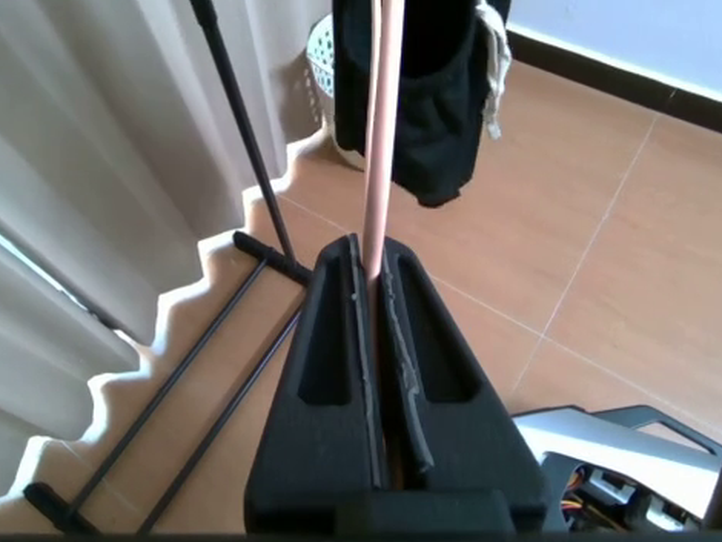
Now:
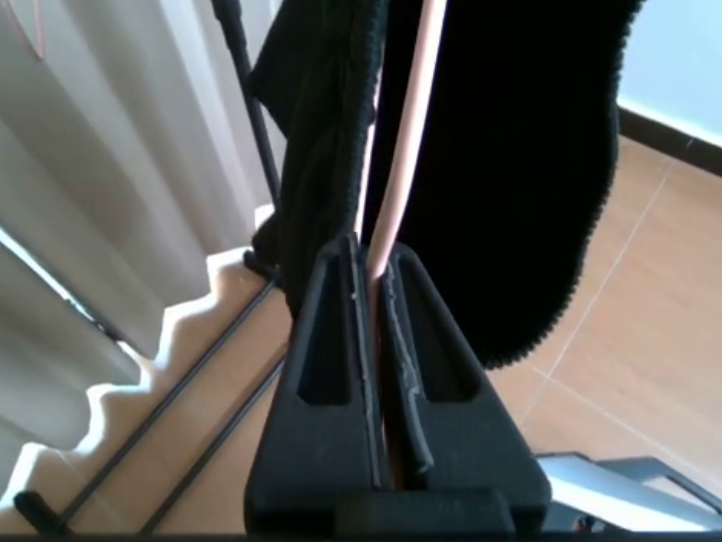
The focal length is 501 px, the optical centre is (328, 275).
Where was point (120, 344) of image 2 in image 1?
[117, 333]
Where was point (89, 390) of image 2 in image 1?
[90, 381]
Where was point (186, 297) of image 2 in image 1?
[180, 282]
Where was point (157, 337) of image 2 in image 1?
[153, 323]
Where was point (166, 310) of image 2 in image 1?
[160, 297]
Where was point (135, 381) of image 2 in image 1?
[135, 368]
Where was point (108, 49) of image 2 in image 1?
[79, 36]
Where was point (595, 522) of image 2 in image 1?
[593, 470]
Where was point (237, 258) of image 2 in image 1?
[227, 240]
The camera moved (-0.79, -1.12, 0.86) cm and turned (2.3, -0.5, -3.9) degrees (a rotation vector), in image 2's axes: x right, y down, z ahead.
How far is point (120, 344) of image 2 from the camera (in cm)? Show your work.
Same point in image 1: (117, 333)
Lens distortion: small
Without the rotation = (117, 333) rotated by (-2.3, 0.5, 3.9) degrees = (117, 339)
Shift in y = 339 - 344 = -5 px, too small to triangulate
Depth ~ 110.9 cm
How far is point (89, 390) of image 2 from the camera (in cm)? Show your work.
Same point in image 1: (90, 381)
Lens distortion: small
Without the rotation = (90, 381) rotated by (-2.3, 0.5, 3.9) degrees = (86, 385)
Shift in y = 385 - 390 = -5 px, too small to triangulate
Depth ~ 117.8 cm
